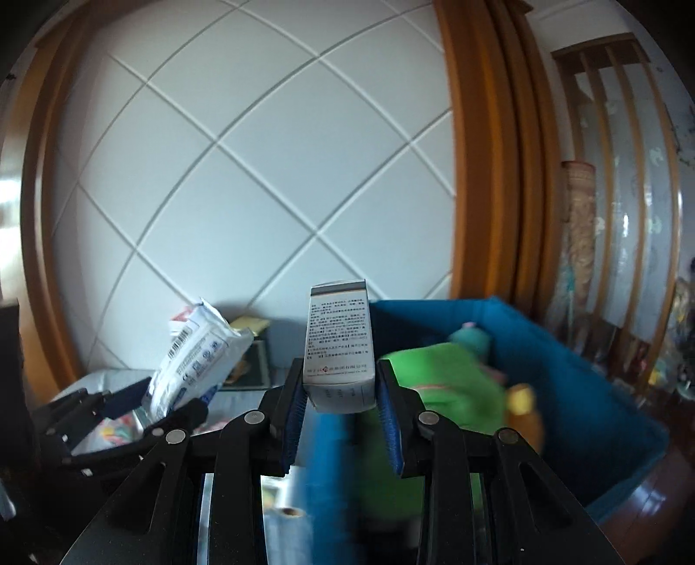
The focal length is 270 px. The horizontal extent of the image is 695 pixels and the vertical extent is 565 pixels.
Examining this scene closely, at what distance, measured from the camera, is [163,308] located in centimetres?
72.7

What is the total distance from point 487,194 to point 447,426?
834 mm

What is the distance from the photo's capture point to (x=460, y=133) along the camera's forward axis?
0.642 meters

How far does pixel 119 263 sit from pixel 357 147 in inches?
33.29

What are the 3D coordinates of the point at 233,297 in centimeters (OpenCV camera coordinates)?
(-33.2, 0.4, 76.6)

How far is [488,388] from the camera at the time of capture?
0.267m

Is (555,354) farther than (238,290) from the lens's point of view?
No

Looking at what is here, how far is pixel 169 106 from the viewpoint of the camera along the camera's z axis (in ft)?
1.784

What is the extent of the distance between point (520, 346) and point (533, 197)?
1.854 ft

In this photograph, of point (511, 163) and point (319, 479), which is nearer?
point (319, 479)

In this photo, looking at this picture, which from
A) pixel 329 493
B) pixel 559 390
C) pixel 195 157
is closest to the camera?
pixel 329 493

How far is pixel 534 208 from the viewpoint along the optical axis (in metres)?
0.701

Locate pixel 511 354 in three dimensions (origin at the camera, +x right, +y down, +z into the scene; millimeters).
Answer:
(359, 124, 483)

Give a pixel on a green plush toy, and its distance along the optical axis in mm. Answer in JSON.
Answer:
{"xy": [443, 382], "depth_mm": 272}

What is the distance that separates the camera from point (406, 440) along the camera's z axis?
67mm

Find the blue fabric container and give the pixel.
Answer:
[587, 392]

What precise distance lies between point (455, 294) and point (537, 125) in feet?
2.336

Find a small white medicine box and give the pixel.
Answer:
[338, 347]

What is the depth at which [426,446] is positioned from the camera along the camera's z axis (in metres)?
0.066

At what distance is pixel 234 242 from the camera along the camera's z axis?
72.1 cm
